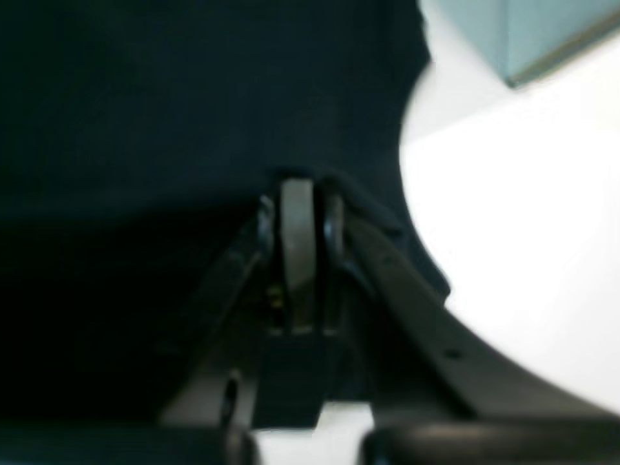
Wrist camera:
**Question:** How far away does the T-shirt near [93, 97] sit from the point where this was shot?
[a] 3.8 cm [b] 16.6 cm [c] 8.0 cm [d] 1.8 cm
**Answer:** [b]

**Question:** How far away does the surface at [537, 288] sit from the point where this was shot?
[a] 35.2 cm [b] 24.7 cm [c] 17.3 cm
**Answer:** [b]

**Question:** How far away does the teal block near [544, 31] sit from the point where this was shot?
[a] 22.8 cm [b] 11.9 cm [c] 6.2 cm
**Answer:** [a]

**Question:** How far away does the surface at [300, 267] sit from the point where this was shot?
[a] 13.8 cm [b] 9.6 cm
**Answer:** [b]

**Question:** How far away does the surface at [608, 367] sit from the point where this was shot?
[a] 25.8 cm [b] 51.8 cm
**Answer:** [a]

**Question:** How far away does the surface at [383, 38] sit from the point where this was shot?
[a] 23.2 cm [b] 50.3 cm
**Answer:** [a]

